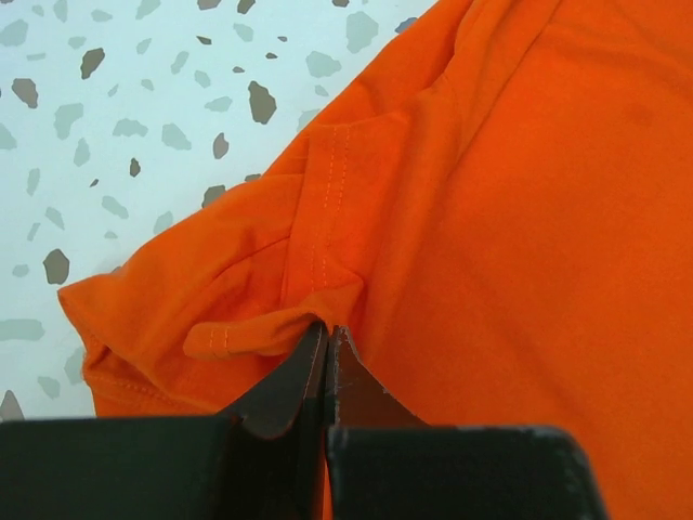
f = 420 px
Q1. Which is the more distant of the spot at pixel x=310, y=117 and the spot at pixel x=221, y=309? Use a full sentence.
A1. Of the spot at pixel x=310, y=117 and the spot at pixel x=221, y=309, the one with the larger depth is the spot at pixel x=310, y=117.

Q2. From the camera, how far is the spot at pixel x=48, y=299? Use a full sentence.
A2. The distance between the lens and the spot at pixel x=48, y=299 is 8.7 in.

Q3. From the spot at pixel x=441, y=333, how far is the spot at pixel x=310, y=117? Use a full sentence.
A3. distance from the spot at pixel x=441, y=333 to the spot at pixel x=310, y=117 is roughly 5.2 in

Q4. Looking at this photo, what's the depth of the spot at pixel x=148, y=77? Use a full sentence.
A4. Relative to the camera, the spot at pixel x=148, y=77 sits at a depth of 9.1 in.

